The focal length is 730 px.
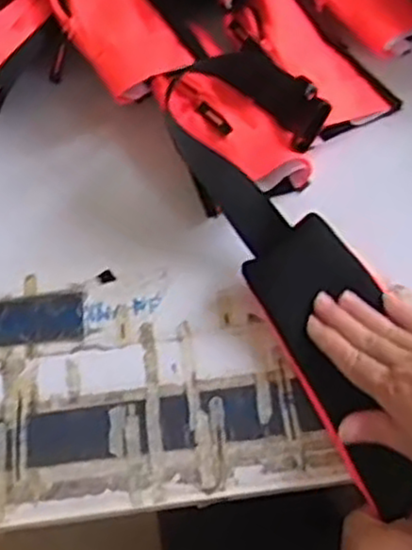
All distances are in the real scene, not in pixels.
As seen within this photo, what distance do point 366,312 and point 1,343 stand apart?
0.922 feet

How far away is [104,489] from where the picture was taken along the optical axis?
1.746 ft

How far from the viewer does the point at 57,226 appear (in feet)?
2.030

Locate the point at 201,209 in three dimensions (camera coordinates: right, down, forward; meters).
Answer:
(-0.004, -0.054, 0.600)

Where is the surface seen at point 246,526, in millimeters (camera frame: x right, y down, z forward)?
(32, 202, 619)

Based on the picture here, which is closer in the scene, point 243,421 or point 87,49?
point 243,421

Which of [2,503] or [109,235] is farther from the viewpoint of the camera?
[109,235]

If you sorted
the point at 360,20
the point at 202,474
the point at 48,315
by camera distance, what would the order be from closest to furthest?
the point at 202,474
the point at 48,315
the point at 360,20

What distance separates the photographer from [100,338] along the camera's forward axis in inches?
22.78

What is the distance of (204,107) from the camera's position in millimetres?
605

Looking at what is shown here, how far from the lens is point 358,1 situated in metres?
0.649

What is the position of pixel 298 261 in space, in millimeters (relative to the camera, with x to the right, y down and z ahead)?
(69, -11, 554)

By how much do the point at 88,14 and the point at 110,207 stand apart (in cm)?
16.5

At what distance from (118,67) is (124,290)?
19.0 centimetres

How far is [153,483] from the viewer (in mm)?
529

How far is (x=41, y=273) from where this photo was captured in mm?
607

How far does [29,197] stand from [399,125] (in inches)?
12.96

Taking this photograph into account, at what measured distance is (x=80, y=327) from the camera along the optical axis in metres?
0.581

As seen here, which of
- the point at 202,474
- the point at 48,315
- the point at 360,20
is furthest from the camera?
the point at 360,20

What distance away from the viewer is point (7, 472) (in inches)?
21.22

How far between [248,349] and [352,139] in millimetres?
205

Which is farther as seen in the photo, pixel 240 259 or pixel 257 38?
pixel 257 38

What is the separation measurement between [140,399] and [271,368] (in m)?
0.100
